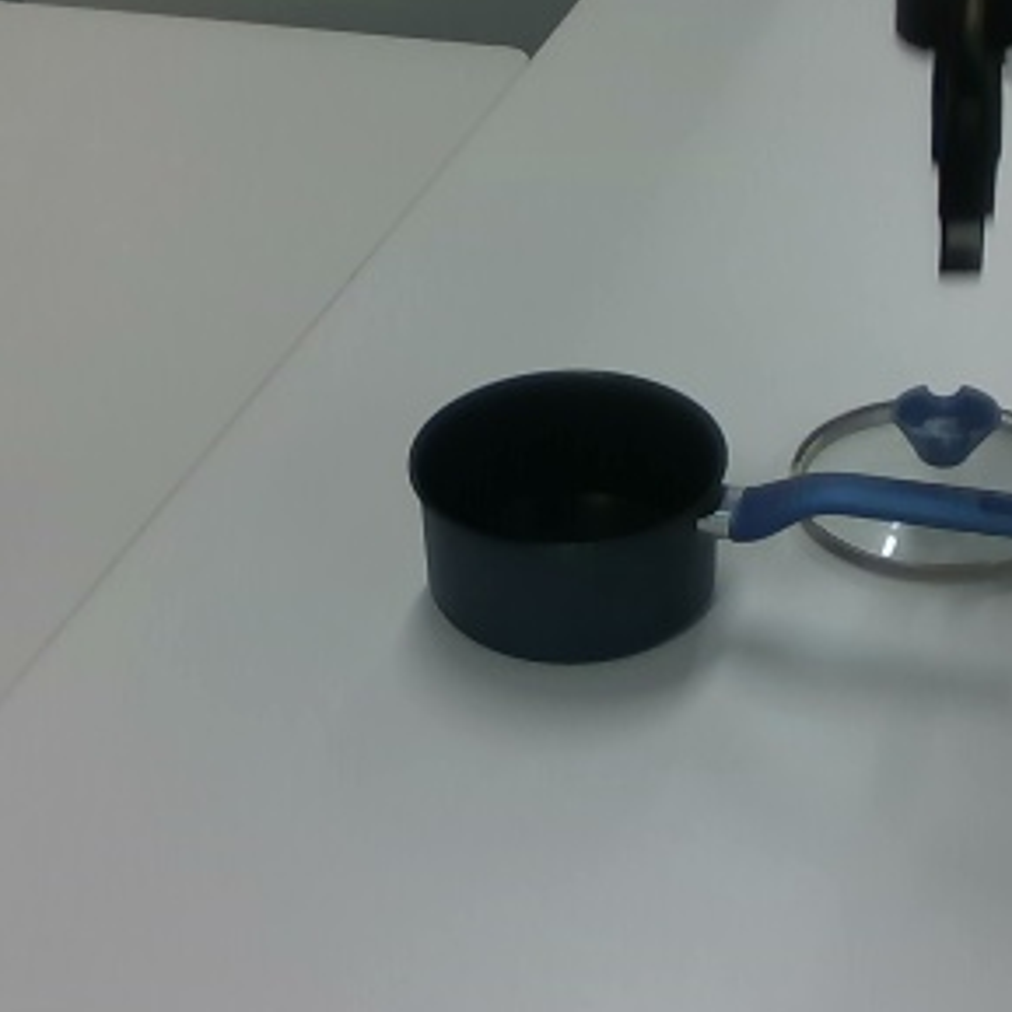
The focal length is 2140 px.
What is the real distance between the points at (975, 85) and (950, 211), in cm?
6.3
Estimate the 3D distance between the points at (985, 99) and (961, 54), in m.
0.027
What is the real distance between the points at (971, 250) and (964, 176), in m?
0.053
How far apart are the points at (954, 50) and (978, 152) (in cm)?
5.2
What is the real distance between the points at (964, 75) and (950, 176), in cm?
5.1
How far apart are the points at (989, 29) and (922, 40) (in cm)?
3.3
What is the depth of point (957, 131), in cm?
103.7
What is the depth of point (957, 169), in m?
1.047
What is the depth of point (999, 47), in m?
1.042
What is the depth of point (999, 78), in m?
1.097
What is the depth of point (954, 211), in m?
1.061
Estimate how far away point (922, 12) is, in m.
1.045
